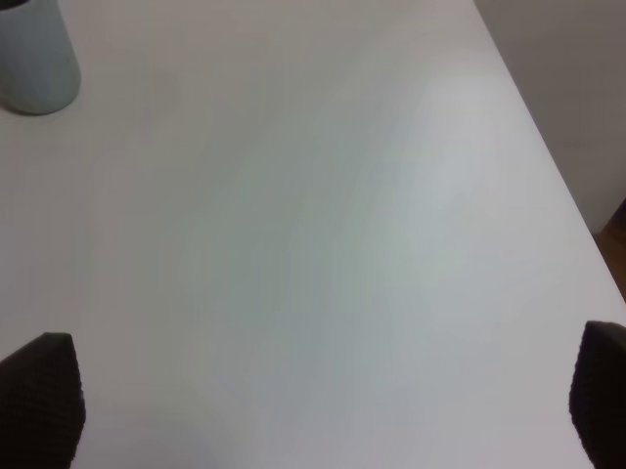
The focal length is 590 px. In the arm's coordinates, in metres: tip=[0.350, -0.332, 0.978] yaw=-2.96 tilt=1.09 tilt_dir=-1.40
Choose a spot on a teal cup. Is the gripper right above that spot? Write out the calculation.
Teal cup: pixel (34, 60)
Spot straight below the gripper: below the image
Offset right in the image: about -0.183 m
Offset up in the image: about 0.292 m
Image right, in the arm's axes = (cos(yaw), sin(yaw)) = (cos(-2.96), sin(-2.96)) = (-0.984, -0.181)
Image up, in the arm's axes = (-sin(yaw), cos(yaw)) = (0.181, -0.984)
Move = offset right * image right + offset up * image up = -0.183 * (-0.984, -0.181) + 0.292 * (0.181, -0.984) = (0.233, -0.254) m
Target = tip + move = (0.350, -0.332) + (0.233, -0.254) = (0.583, -0.586) m
Length of the move = sqrt(0.233^2 + (-0.254)^2) = 0.345 m
Lined up (within 0.02 m)? 0.345 >= 0.02, so no
